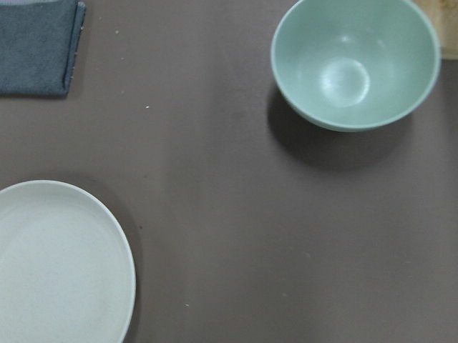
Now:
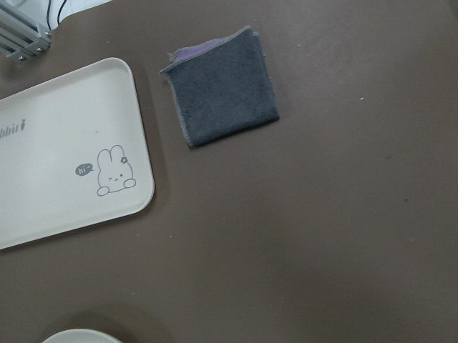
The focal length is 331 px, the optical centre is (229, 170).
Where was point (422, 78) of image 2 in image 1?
[208, 107]
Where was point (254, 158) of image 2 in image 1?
[22, 129]
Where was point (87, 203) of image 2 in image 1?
out of view
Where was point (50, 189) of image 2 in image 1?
out of view
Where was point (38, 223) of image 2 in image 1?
out of view
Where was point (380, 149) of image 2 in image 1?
[138, 164]
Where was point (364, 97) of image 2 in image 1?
[148, 106]
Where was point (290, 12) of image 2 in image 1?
out of view
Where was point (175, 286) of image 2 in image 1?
out of view
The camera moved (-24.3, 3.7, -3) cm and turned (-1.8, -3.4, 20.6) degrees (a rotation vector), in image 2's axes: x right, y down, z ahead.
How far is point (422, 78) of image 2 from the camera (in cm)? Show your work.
Match in image 1: (208, 107)
Lens distortion: small
Without the rotation = (208, 107) rotated by (1.8, 3.4, -20.6) degrees = (204, 105)
Parallax in x = 204 - 422 = -218 px
Pixels from centre = 204 - 229 = -25 px
Depth = (focal length · move right - pixels from centre · move ahead) / parallax = (331 · (-24.3) - (-25) · (-3)) / (-218) = (-8043.3 - 75) / (-218) = -8118.3 / (-218) = 37.2 cm
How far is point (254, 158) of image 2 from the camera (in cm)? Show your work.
Match in image 1: (22, 129)
Lens distortion: small
Without the rotation = (22, 129) rotated by (1.8, 3.4, -20.6) degrees = (45, 190)
Parallax in x = 45 - 254 = -209 px
Pixels from centre = 45 - 229 = -184 px
Depth = (focal length · move right - pixels from centre · move ahead) / parallax = (331 · (-24.3) - (-184) · (-3)) / (-209) = (-8043.3 - 552) / (-209) = -8595.3 / (-209) = 41.1 cm
